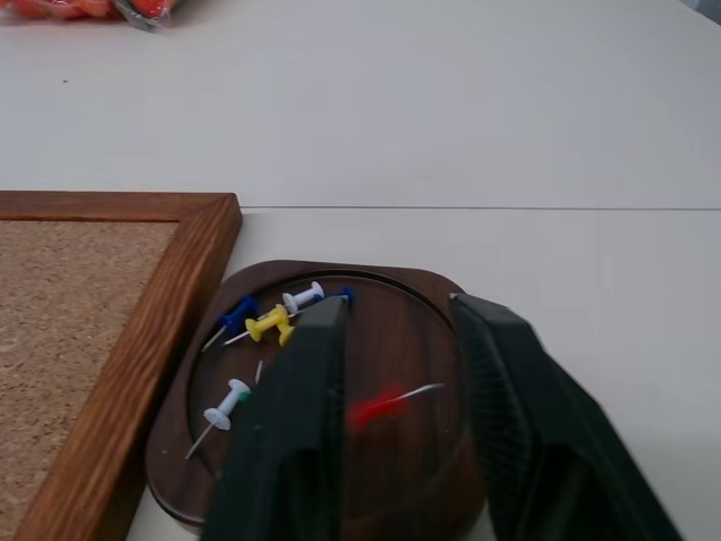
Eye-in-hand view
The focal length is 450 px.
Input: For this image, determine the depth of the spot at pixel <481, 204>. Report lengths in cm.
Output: About 21.7 centimeters.
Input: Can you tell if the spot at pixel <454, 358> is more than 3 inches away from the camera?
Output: Yep.
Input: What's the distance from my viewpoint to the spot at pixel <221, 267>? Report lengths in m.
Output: About 0.177 meters.
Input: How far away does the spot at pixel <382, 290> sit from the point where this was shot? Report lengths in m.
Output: About 0.164 meters.
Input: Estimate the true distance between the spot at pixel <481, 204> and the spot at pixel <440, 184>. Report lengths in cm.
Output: About 2.4 centimeters.
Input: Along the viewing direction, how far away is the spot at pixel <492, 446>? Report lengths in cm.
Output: About 7.2 centimeters.
